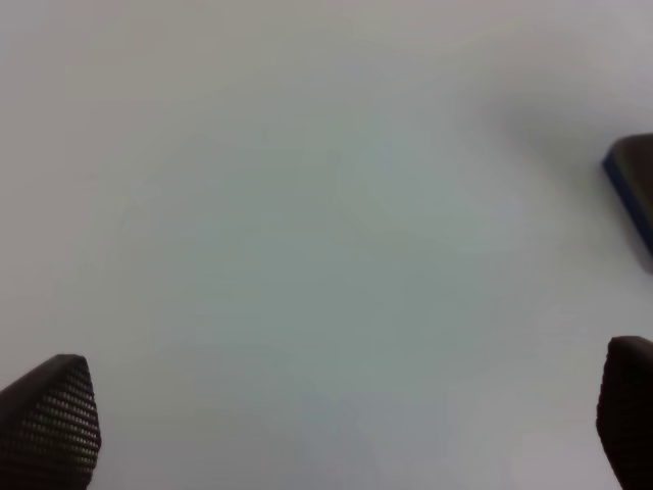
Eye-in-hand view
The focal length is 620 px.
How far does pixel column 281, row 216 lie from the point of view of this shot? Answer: 437 mm
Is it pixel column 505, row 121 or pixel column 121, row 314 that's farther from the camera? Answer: pixel column 505, row 121
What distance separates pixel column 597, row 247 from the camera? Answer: 446 mm
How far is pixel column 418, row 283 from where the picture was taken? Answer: 417 mm
